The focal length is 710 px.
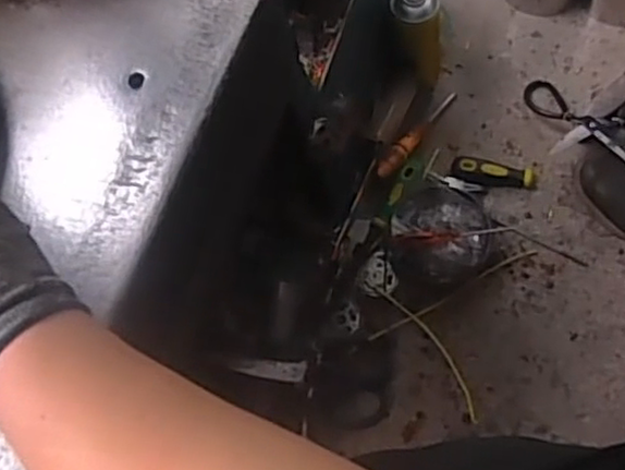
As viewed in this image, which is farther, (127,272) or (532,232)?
(532,232)

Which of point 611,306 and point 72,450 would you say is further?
point 611,306

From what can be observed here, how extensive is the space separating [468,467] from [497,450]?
1.36 inches

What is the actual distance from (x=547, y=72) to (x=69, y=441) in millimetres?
838

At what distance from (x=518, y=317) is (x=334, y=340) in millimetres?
220

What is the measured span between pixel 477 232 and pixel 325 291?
0.20 m

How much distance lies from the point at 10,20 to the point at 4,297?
0.32 m

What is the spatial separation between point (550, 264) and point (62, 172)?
58.8 cm

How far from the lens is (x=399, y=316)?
0.87m

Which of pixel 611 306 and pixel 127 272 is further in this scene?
pixel 611 306

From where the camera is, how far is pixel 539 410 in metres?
0.80

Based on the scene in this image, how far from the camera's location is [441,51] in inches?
39.85

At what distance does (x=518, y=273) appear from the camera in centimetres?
86.5

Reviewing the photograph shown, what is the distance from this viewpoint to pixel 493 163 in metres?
0.92

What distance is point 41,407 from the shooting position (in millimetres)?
329

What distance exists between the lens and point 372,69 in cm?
93.5

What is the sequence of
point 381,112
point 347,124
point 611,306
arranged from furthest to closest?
point 381,112, point 611,306, point 347,124

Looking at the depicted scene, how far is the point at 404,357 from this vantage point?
0.85m

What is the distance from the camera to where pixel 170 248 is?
0.82 m

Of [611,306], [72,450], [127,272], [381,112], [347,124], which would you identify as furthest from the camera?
[381,112]

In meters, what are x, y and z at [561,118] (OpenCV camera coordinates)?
(0.334, -0.154, 0.903)

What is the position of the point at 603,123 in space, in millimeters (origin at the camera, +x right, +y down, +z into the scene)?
(383, -143, 876)

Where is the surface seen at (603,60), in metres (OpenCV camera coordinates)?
(0.420, -0.248, 0.951)
